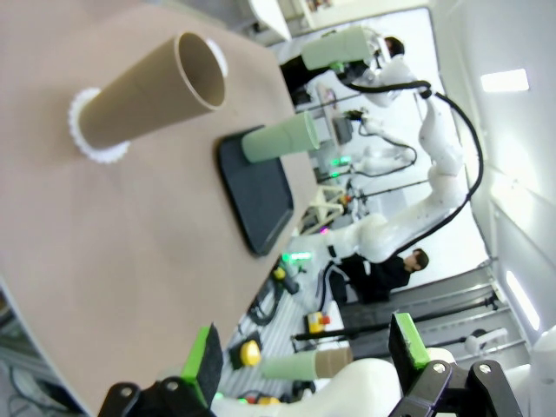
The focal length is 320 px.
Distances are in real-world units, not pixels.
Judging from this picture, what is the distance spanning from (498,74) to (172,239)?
333.7 cm

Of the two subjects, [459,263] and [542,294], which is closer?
[542,294]

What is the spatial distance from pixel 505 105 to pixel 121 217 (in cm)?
363.2

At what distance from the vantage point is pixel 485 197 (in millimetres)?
3792

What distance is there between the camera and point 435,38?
3045mm

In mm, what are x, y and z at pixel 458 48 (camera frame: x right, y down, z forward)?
(2202, -2023, 3057)

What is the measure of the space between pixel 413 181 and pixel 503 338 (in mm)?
2060

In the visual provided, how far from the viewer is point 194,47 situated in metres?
0.289

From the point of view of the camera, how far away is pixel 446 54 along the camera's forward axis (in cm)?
313.3

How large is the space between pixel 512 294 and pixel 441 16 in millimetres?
3696

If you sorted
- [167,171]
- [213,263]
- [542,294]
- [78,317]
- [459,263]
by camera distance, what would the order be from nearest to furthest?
[78,317] → [167,171] → [213,263] → [542,294] → [459,263]

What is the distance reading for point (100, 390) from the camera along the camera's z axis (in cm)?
25.2

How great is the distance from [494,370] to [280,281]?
992mm

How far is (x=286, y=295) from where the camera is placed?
1115 millimetres

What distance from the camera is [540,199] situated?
2404 millimetres

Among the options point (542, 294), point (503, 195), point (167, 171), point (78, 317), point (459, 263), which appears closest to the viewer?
point (78, 317)

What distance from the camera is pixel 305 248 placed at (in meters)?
1.199

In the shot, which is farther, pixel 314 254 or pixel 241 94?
pixel 314 254

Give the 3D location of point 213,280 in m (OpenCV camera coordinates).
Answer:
(-0.105, 0.108, 0.497)

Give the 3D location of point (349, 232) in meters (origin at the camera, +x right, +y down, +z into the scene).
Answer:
(0.264, 0.071, 1.154)

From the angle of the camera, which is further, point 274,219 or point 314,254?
point 314,254

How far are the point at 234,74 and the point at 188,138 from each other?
329 millimetres

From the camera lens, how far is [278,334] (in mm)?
989
